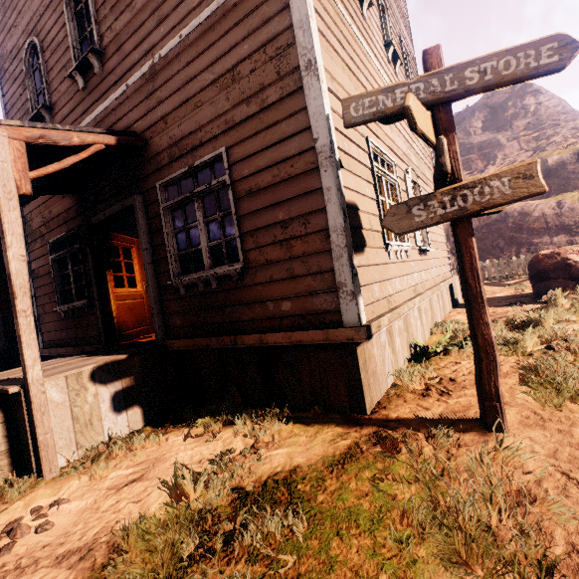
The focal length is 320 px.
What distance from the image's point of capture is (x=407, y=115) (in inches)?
87.5

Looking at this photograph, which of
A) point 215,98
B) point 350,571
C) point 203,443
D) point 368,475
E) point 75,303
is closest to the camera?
point 350,571

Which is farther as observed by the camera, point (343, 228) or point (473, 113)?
point (473, 113)

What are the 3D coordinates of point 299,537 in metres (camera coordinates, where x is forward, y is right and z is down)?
(1.89, 0.06, 1.45)

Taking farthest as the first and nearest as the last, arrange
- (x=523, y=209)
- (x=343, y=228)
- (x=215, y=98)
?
(x=523, y=209) > (x=215, y=98) > (x=343, y=228)

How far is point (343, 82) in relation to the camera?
381cm

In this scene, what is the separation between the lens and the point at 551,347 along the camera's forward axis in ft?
14.5

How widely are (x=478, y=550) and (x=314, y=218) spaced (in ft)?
9.09

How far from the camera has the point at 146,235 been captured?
192 inches

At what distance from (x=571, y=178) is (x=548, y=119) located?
1919 cm

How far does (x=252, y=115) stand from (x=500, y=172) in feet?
8.61

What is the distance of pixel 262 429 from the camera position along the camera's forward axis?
3.48 metres

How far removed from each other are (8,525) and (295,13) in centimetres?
529

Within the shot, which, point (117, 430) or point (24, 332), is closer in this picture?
point (24, 332)

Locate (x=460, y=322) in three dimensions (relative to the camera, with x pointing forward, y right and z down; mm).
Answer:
(7121, 3778, 733)

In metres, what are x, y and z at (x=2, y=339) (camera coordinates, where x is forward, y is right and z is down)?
(8.30, -7.57, 1.32)

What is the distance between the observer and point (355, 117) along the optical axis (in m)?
2.88

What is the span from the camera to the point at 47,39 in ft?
19.9

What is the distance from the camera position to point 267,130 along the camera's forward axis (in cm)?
357

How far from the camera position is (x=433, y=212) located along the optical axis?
269 cm

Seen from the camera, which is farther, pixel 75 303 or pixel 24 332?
pixel 75 303

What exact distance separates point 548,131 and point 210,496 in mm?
36798

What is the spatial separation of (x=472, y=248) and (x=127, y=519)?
3471 millimetres
